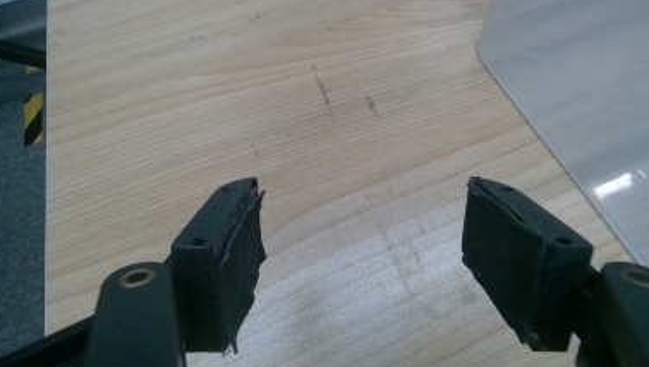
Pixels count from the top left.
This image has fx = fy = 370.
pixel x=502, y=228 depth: 83 mm
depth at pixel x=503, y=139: 177 mm
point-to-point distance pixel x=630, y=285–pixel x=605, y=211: 114 mm
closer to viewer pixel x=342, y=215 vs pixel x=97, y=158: Pixel x=342, y=215
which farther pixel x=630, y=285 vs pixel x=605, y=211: Pixel x=605, y=211
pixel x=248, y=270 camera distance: 88 mm
